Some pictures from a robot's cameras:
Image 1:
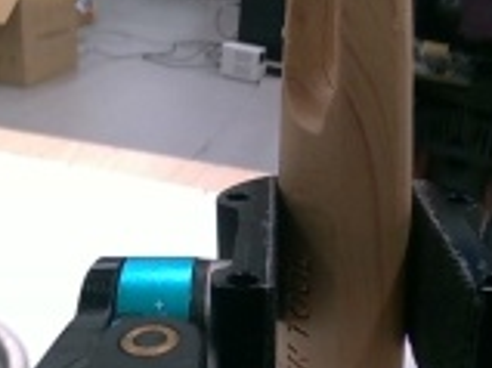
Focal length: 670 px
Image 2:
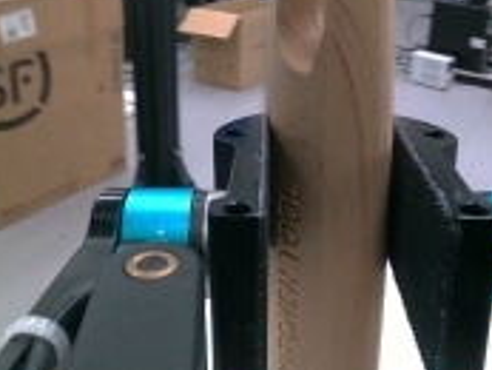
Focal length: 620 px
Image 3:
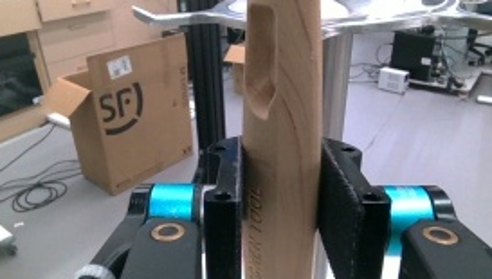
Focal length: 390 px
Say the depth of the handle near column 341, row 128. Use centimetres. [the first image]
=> 8.6 cm
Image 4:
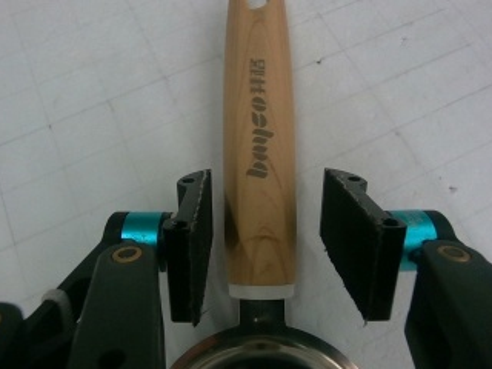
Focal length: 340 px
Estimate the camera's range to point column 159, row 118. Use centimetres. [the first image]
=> 263.7 cm
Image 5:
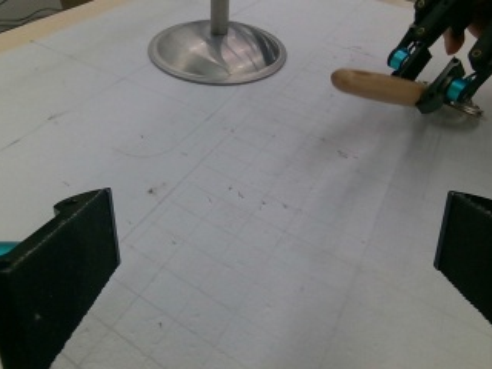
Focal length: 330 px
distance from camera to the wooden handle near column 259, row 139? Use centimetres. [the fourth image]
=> 10.5 cm
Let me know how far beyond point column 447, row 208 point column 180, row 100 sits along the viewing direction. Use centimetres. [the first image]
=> 275.6 cm
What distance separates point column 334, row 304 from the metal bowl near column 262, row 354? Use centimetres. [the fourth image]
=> 3.8 cm
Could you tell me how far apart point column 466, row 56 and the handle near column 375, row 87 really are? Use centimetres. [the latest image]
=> 25.9 cm
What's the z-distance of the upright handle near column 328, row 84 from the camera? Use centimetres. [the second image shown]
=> 8.9 cm
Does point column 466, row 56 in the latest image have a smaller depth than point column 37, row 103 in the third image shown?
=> yes
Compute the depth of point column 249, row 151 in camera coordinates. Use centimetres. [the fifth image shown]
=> 25.7 cm
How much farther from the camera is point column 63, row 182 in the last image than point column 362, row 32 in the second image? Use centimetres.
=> 13.4 cm
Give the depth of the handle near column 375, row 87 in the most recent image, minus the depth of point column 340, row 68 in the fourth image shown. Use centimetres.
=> 9.2 cm
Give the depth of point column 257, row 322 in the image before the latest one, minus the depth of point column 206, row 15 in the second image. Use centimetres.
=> -281.3 cm
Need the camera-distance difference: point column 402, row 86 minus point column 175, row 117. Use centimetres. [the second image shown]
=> 159.1 cm
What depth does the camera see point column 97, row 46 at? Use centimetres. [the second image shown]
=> 192.9 cm
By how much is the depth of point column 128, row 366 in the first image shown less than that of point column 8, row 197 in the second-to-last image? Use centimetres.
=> 5.3 cm
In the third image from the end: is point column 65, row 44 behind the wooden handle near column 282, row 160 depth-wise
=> yes
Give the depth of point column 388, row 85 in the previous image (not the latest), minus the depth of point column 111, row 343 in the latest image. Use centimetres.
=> -2.2 cm
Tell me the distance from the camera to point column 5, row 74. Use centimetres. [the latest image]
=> 30.3 cm
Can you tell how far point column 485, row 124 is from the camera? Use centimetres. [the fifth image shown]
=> 30.7 cm
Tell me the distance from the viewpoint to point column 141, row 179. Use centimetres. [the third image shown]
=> 194.1 cm
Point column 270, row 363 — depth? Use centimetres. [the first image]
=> 7.7 cm
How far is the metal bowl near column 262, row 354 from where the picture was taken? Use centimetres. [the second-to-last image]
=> 8.1 cm
